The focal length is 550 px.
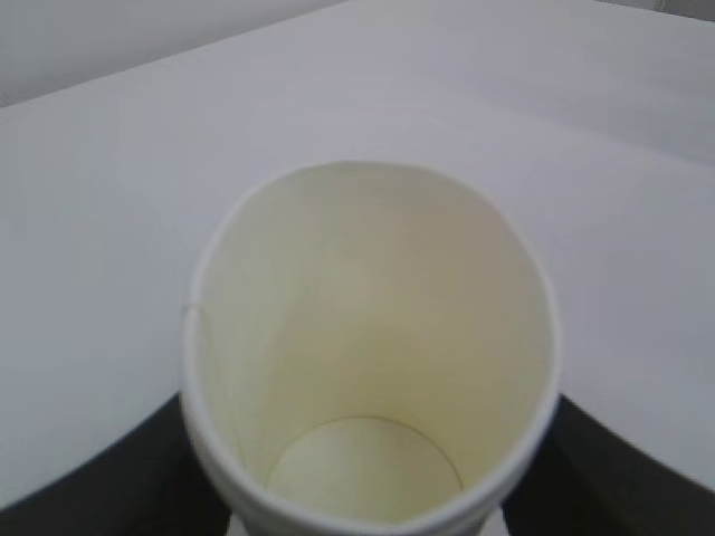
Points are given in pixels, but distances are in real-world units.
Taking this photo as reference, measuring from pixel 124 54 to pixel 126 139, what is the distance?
14.0 cm

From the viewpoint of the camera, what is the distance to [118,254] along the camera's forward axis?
214 millimetres

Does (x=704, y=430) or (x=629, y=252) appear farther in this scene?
(x=629, y=252)

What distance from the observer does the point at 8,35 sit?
33.0cm

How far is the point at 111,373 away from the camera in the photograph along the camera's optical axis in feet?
0.55

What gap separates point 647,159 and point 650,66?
0.17 metres

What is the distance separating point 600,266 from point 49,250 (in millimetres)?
215

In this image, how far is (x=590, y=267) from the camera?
21.6 cm

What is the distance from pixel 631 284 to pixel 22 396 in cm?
20.8

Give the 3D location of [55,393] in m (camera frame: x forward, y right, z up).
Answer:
(0.163, -0.089, -0.042)

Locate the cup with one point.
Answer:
(373, 357)

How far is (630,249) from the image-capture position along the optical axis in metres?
0.23

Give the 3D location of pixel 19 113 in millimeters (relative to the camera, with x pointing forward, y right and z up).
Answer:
(309, -188, 76)

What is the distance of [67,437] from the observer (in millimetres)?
152

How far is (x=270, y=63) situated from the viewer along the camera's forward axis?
384 mm

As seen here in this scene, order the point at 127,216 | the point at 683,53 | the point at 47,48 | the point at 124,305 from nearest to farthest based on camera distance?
the point at 124,305 → the point at 127,216 → the point at 47,48 → the point at 683,53

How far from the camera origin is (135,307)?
19.2 centimetres

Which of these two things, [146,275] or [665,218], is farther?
[665,218]
